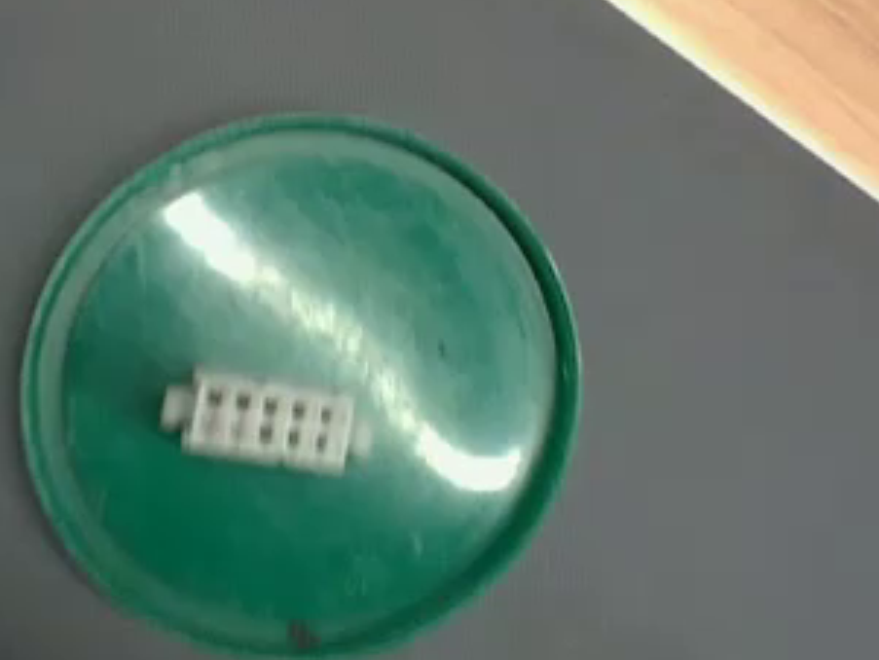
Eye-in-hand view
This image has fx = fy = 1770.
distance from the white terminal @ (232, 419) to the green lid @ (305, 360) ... 15 millimeters.
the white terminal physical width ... 14 millimeters.
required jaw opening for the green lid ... 89 millimeters.
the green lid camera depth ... 289 millimeters.
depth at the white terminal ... 283 millimeters.
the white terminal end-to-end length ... 33 millimeters.
